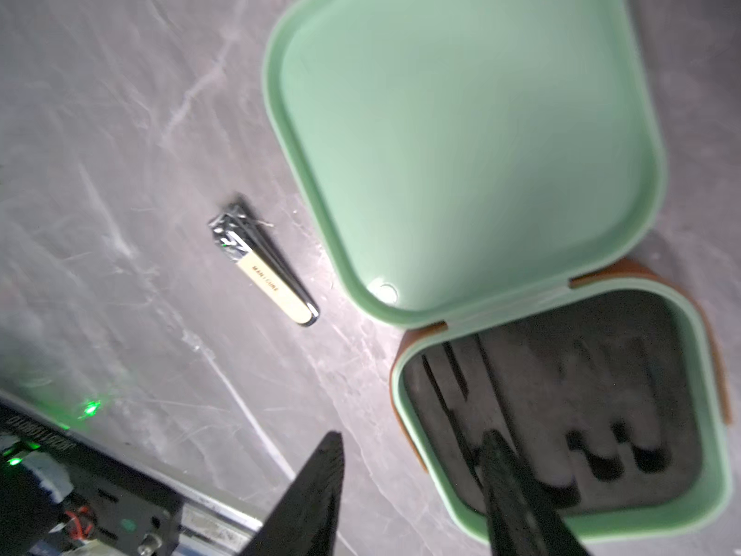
If the beige clipper were spun around to face directly away from the lid, which side of the picture would it be facing, right or left?
A. right
B. left
B
Which direction, right or left, is a sideways-moving arm going if it passes over the beige clipper before the lid?
A. left
B. right
B
